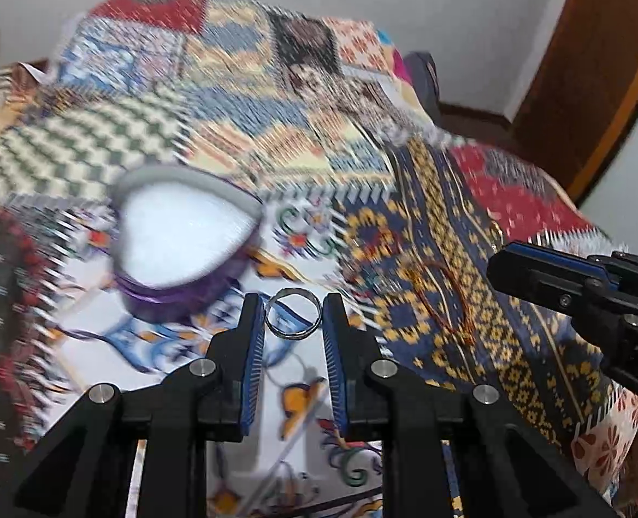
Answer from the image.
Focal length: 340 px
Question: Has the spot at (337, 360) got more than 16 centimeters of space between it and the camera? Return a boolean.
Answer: false

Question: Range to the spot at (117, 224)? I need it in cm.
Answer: approximately 17.0 centimeters

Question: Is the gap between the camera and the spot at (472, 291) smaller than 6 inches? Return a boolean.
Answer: false

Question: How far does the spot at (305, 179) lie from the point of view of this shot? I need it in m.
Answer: approximately 0.249 meters

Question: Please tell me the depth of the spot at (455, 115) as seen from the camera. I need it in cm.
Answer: approximately 184.0 centimeters

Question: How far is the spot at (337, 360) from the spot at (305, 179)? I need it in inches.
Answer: approximately 7.2 inches

